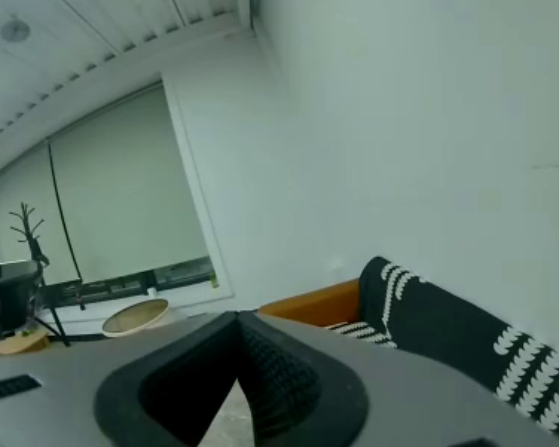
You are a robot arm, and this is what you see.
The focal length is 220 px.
Which of the spot at pixel (x=381, y=321) and the spot at pixel (x=226, y=49) is the camera farther from?
Answer: the spot at pixel (x=226, y=49)
Which of the spot at pixel (x=304, y=141) and the spot at pixel (x=433, y=241) is the camera farther from?
Answer: the spot at pixel (x=304, y=141)
Which of the spot at pixel (x=356, y=104) and the spot at pixel (x=356, y=235) is the camera farther from?
Answer: the spot at pixel (x=356, y=235)
What's the z-distance of the spot at pixel (x=381, y=150) from the camera?
Answer: 812mm
